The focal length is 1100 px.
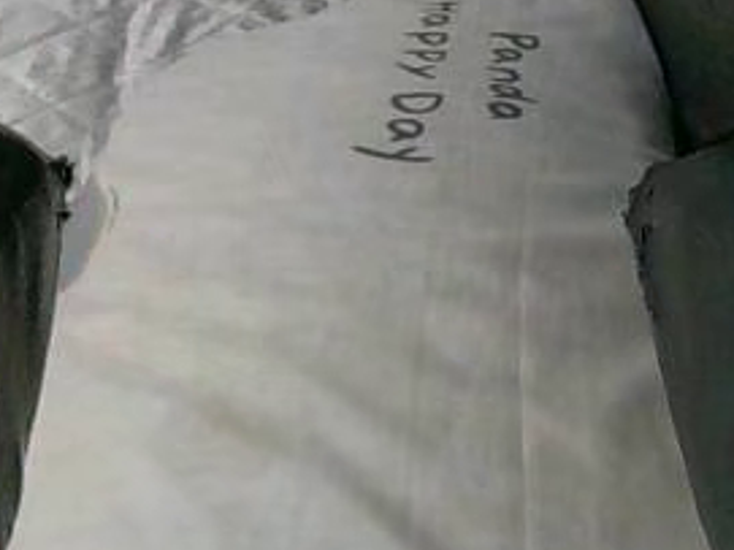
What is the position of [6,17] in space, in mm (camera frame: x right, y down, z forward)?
(-293, -209, 866)

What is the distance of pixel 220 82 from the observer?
20.98 inches

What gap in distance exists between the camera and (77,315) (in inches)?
16.89

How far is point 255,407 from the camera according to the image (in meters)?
0.355

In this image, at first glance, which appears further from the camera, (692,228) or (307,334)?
(307,334)

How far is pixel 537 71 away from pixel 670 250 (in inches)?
16.12

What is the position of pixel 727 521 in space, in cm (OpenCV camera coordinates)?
(2.8, 1.9, 9.2)

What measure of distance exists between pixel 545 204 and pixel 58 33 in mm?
553

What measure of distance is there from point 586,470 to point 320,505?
0.076m

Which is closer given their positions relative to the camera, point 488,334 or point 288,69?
point 488,334

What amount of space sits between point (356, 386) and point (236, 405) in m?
0.039

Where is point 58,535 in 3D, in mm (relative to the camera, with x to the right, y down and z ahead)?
(-96, 80, 351)

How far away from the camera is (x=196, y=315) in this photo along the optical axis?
1.288 feet

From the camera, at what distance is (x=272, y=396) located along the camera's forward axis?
357 mm

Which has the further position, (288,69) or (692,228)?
(288,69)

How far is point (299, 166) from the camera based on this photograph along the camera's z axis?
0.441 metres

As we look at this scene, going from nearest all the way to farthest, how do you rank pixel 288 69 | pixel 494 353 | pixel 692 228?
1. pixel 692 228
2. pixel 494 353
3. pixel 288 69

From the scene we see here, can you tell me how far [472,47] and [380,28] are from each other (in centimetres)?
5.1

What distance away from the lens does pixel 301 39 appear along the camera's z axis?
550 millimetres

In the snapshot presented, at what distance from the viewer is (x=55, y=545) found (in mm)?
348

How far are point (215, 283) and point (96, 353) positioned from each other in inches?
2.00

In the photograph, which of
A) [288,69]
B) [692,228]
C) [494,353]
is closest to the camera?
[692,228]

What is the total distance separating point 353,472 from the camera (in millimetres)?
332
